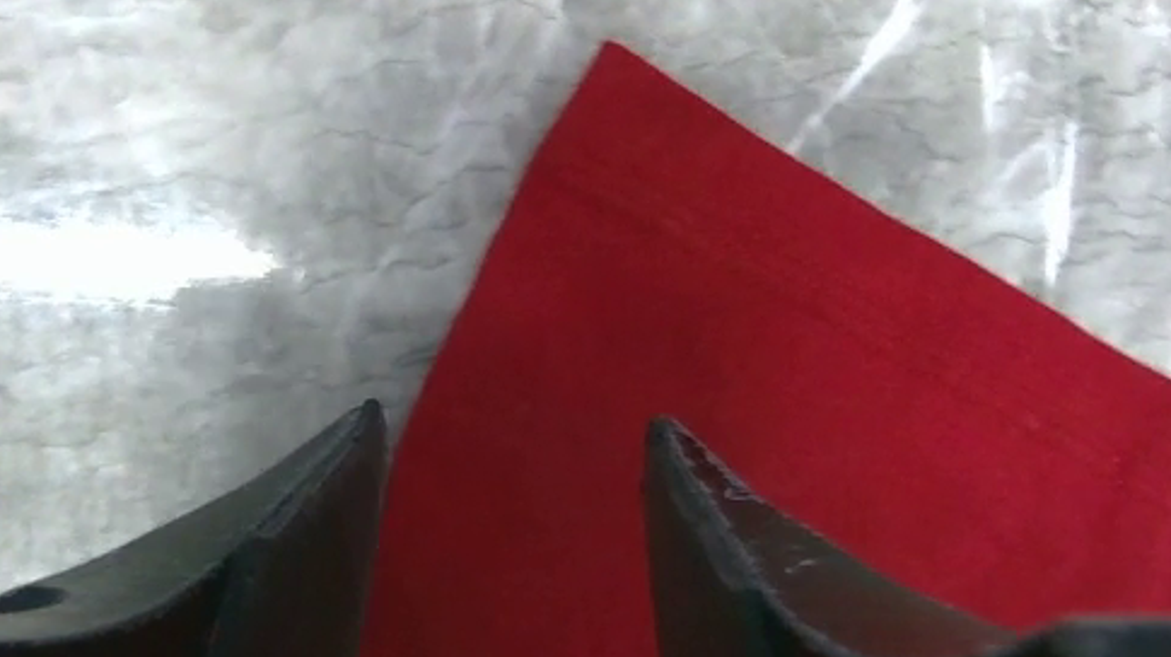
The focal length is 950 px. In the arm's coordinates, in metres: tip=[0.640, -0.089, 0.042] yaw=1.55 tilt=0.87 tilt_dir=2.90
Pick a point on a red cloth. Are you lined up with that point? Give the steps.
Red cloth: at (684, 274)
Spot straight below the gripper: (490, 418)
Error right in the image ≈ 0.035 m
Error up in the image ≈ 0.026 m
Image right, in the arm's axes = (cos(yaw), sin(yaw)) = (cos(1.55), sin(1.55)) = (0.021, 1.000)
Image up, in the arm's axes = (-sin(yaw), cos(yaw)) = (-1.000, 0.021)
Move = error right × image right + error up × image up = 0.035 × (0.021, 1.000) + 0.026 × (-1.000, 0.021) = (-0.025, 0.036) m
Target = tip + move = (0.640, -0.089) + (-0.025, 0.036) = (0.615, -0.053) m
Length of the move = √((-0.025)² + 0.036²) = 0.044 m
Lined up (within 0.02 m)? 0.044 ≥ 0.02, so no
